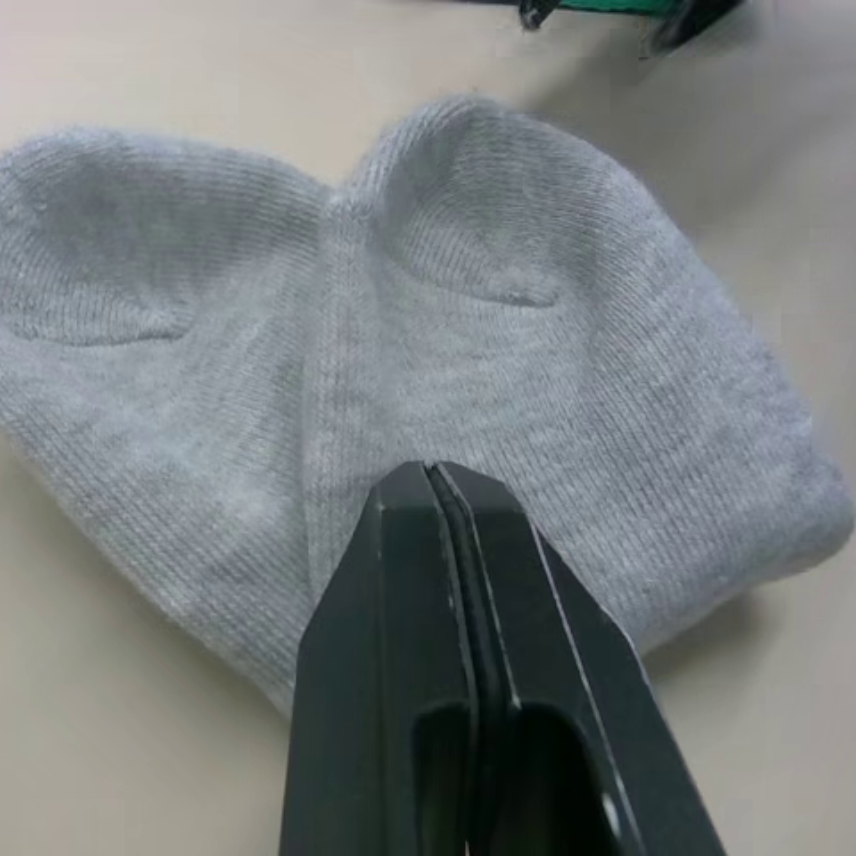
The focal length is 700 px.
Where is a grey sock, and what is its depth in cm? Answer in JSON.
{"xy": [213, 339], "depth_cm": 11.7}
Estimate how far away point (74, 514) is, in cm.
9.2
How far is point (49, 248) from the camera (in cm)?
11.1
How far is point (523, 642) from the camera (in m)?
0.061
